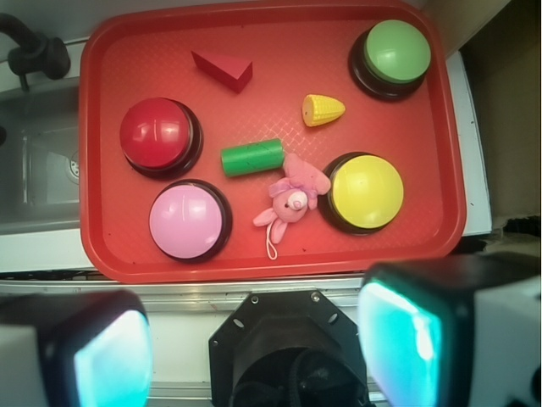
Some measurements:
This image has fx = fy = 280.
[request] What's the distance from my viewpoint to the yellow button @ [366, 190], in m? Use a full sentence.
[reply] From the viewpoint of this photo, the yellow button @ [366, 190] is 0.276 m away.
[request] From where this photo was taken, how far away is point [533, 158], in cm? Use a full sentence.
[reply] In camera coordinates, point [533, 158] has a depth of 26.3 cm.
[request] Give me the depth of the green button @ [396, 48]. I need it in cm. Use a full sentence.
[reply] The range from the camera to the green button @ [396, 48] is 28.0 cm.
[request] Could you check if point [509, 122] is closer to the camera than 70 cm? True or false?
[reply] True.
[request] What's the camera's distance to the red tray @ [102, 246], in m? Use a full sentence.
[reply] The range from the camera to the red tray @ [102, 246] is 0.299 m.
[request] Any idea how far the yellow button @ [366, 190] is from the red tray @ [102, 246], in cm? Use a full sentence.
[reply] The 3D distance between the yellow button @ [366, 190] and the red tray @ [102, 246] comes to 28.5 cm.
